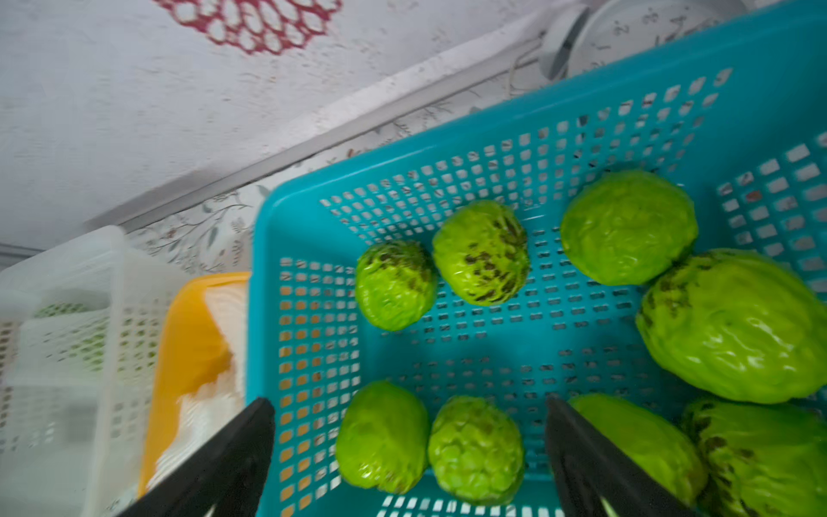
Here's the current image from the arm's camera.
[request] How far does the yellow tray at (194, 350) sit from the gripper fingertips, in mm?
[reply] 331 millimetres
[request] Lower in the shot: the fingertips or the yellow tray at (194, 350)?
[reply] The fingertips
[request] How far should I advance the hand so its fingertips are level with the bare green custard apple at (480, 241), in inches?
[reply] 4 inches
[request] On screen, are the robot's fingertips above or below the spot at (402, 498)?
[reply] Above
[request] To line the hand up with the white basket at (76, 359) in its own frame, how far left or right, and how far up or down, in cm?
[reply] Left by 34 centimetres, then down by 13 centimetres
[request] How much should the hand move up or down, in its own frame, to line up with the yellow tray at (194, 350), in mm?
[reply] Down by 144 millimetres
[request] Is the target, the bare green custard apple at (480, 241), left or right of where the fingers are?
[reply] Right
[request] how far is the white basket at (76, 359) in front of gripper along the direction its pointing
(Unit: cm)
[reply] 15 centimetres
